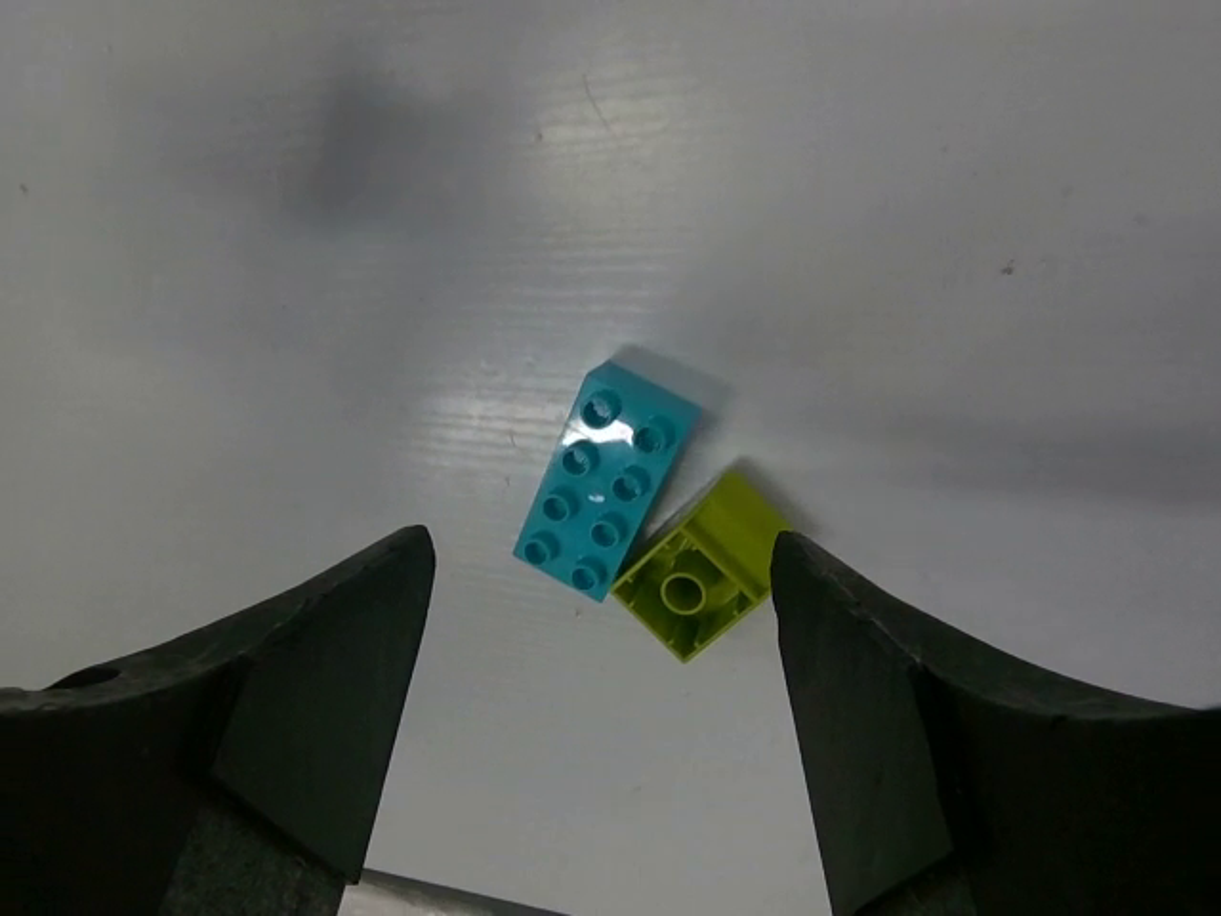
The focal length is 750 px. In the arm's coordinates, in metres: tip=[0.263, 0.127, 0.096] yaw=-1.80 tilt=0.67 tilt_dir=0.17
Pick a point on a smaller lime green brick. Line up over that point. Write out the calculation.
Smaller lime green brick: pixel (701, 577)
Where the gripper would land: (676, 463)
Gap right in the image ≈ 0.008 m
Gap up in the image ≈ -0.033 m
Image right, in the arm's axes = (cos(yaw), sin(yaw)) = (cos(-1.80), sin(-1.80)) = (-0.227, -0.974)
Image up, in the arm's axes = (-sin(yaw), cos(yaw)) = (0.974, -0.227)
Move = gap right × image right + gap up × image up = 0.008 × (-0.227, -0.974) + (-0.033) × (0.974, -0.227) = (-0.034, 0.000) m
Target = tip + move = (0.263, 0.127) + (-0.034, 0.000) = (0.229, 0.127) m
Distance to move = √((-0.034)² + 0.000²) = 0.034 m
Lined up before the move (within 0.02 m)? 0.034 ≥ 0.02, so no
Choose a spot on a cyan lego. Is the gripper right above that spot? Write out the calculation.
Cyan lego: pixel (624, 434)
Where the gripper would land: (676, 463)
Gap right in the image ≈ -0.014 m
Gap up in the image ≈ 0.007 m
Image right, in the arm's axes = (cos(yaw), sin(yaw)) = (cos(-1.80), sin(-1.80)) = (-0.227, -0.974)
Image up, in the arm's axes = (-sin(yaw), cos(yaw)) = (0.974, -0.227)
Move = gap right × image right + gap up × image up = -0.014 × (-0.227, -0.974) + 0.007 × (0.974, -0.227) = (0.010, 0.012) m
Target = tip + move = (0.263, 0.127) + (0.010, 0.012) = (0.273, 0.139) m
Distance to move = √(0.010² + 0.012²) = 0.016 m
Lined up (within 0.02 m)? 0.016 < 0.02, so yes
